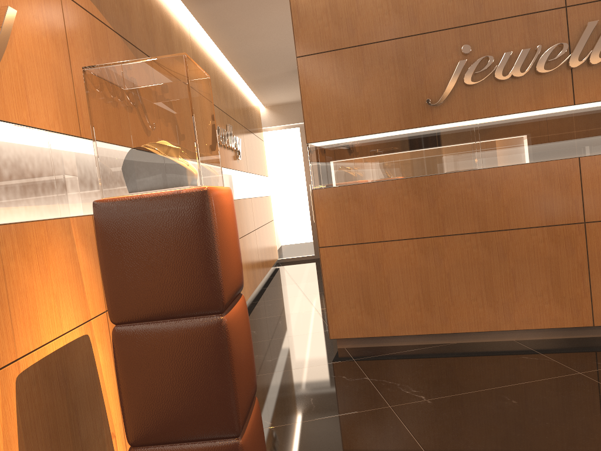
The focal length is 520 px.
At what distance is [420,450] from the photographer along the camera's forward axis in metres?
2.76

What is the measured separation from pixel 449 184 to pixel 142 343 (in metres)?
3.05

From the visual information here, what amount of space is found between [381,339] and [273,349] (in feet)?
3.39

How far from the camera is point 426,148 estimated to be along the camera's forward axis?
4322mm

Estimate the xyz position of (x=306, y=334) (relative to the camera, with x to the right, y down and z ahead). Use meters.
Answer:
(0.06, 1.11, 5.29)

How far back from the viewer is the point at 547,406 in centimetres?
310

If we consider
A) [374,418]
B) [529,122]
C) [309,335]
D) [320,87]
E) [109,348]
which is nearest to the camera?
[109,348]

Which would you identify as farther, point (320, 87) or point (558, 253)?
point (320, 87)

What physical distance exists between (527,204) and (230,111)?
4453mm

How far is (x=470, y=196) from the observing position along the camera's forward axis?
4268mm

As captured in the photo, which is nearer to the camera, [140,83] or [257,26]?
[140,83]

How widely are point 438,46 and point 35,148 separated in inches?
126

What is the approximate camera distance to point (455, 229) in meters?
4.32

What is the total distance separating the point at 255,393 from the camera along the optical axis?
2.33 metres

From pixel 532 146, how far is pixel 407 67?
1179 millimetres

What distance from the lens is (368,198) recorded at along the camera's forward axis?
4.47m

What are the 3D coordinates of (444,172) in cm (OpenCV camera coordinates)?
(119, -44, 430)

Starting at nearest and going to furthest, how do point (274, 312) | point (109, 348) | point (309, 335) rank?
point (109, 348), point (309, 335), point (274, 312)

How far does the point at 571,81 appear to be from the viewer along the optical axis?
4020mm

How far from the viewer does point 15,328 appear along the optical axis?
1.98 m

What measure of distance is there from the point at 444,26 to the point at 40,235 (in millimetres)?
3436

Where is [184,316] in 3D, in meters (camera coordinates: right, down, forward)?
(-0.44, 0.35, 1.99)
